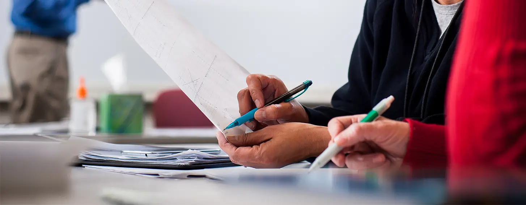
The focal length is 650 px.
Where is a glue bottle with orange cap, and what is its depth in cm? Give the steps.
Position in the image: (83, 112)
Endpoints: (81, 77), (83, 134)
Span in the image = sqrt((83 - 81)^2 + (134 - 77)^2) = 57 px
True span ≈ 14.2 cm
Distance from the camera = focal length * true span / span in the image = 650 * 14.2 / 57 = 161.9 cm
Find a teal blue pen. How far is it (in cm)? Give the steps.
Position in the image: (274, 101)
Endpoints: (223, 129), (311, 82)
Span in the image = sqrt((311 - 223)^2 + (129 - 82)^2) = 100 px
True span ≈ 15.1 cm
Distance from the camera = focal length * true span / span in the image = 650 * 15.1 / 100 = 98.2 cm
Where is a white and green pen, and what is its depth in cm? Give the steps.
Position in the image: (338, 149)
Endpoints: (309, 171), (393, 96)
Span in the image = sqrt((393 - 309)^2 + (171 - 96)^2) = 113 px
True span ≈ 12.6 cm
Distance from the camera = focal length * true span / span in the image = 650 * 12.6 / 113 = 72.5 cm
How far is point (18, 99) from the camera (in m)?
2.254
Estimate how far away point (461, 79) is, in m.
0.663
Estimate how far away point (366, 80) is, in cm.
127.2
